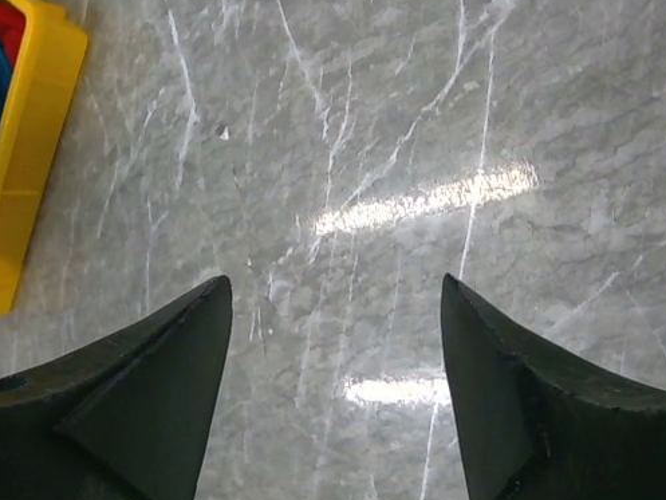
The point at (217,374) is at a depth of 14 centimeters.
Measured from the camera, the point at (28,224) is 58 centimeters away.
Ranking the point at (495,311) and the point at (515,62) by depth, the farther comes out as the point at (515,62).
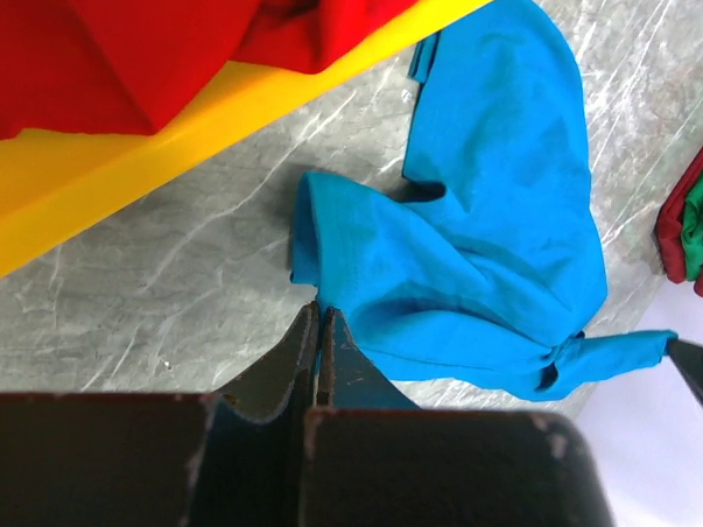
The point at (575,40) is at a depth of 30 centimeters.
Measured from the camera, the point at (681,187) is 58 centimeters away.
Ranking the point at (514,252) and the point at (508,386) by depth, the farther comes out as the point at (508,386).
